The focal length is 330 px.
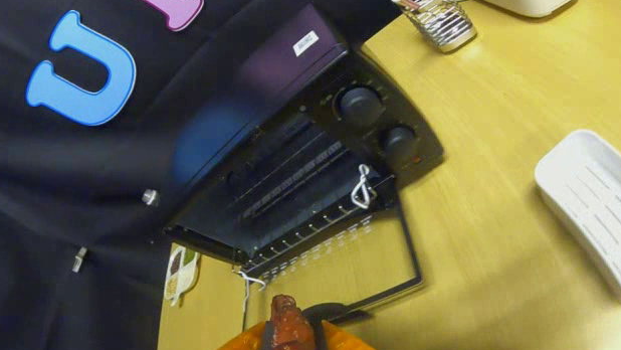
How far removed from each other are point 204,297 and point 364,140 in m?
0.52

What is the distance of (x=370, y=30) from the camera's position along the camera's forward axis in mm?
739

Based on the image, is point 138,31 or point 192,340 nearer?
point 192,340

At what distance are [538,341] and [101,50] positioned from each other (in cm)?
100.6

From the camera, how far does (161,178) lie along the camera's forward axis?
35.70 inches

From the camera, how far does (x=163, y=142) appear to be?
2.795 feet

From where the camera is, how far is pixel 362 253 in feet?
1.27

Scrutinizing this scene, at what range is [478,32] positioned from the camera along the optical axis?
0.43m

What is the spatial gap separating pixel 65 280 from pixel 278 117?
1123 millimetres

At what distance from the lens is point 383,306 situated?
32.7 centimetres

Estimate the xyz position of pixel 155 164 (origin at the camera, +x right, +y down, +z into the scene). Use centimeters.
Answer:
(-44.8, -4.0, 88.0)

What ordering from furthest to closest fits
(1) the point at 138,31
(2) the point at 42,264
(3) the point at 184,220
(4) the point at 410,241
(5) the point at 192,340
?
(2) the point at 42,264 → (1) the point at 138,31 → (5) the point at 192,340 → (3) the point at 184,220 → (4) the point at 410,241

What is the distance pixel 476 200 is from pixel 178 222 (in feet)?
1.15

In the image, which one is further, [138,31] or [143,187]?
[143,187]

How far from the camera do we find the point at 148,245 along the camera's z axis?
1.02m

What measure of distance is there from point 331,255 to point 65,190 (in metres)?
0.93

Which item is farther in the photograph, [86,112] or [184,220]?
[86,112]

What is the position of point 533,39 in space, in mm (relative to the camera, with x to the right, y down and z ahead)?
(308, -217, 338)

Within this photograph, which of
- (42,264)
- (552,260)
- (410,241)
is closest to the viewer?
(552,260)

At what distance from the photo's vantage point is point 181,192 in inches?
14.21

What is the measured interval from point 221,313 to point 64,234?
0.79 metres

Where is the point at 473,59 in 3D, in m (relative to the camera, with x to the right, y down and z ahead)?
(0.239, -0.194, 0.411)

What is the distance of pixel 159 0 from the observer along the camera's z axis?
24.36 inches
